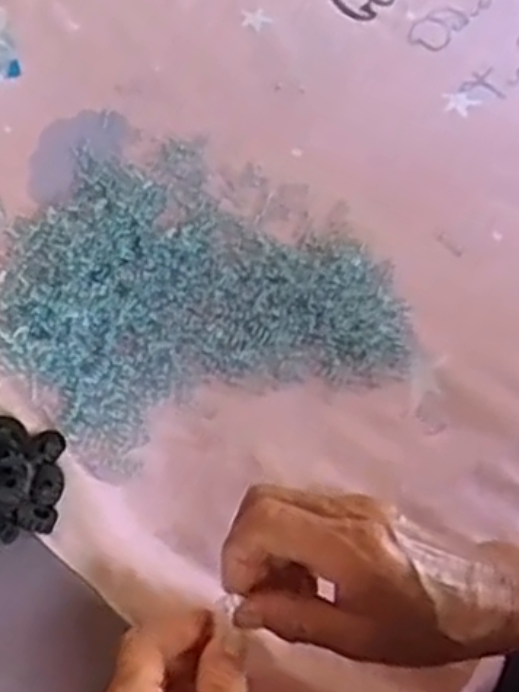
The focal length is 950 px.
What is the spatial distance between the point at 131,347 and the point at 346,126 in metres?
0.22

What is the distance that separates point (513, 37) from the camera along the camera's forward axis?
695mm

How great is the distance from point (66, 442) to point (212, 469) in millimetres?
79

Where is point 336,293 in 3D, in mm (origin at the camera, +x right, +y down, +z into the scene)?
(42, -30, 551)

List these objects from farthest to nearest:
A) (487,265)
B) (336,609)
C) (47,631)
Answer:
(487,265), (47,631), (336,609)

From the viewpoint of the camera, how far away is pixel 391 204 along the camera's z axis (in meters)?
0.61

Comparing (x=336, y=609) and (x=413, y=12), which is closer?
(x=336, y=609)

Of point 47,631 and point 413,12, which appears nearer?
point 47,631

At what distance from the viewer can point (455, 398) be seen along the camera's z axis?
21.45 inches

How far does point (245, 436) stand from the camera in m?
0.52

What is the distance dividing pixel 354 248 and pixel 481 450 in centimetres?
14.2

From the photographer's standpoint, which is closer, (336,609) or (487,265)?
(336,609)

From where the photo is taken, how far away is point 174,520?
0.49 meters

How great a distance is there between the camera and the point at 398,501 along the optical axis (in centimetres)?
51.3

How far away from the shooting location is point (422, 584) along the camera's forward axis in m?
0.39

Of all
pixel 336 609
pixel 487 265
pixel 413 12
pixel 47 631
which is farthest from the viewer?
pixel 413 12

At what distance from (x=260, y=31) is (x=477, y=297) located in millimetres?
252

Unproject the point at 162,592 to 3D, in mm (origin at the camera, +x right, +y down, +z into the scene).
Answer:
(-48, 121, 464)

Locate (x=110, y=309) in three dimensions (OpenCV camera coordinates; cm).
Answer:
(-8.5, -2.0, 52.8)

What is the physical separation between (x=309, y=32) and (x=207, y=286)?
0.791 ft

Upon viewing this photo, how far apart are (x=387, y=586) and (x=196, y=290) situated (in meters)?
0.22

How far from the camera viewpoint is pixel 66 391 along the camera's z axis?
1.658 feet

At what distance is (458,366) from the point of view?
0.56 metres
